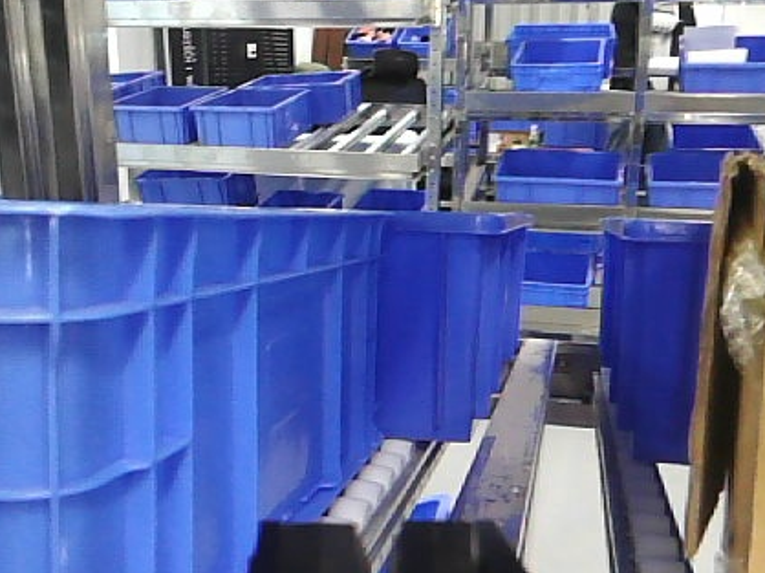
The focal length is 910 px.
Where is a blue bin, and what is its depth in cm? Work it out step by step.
Position in the image: (656, 257)
Edges: (646, 459), (657, 220)
Apparent size = √((657 − 646)² + (459 − 220)²) = 239 px
Physical size ≈ 17.0 cm
Distance from the camera = focal length × physical size / apparent size = 910 × 17.0 / 239 = 64.7 cm
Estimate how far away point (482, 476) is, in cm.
51.7
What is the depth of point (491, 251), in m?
0.653
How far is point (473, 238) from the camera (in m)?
0.635
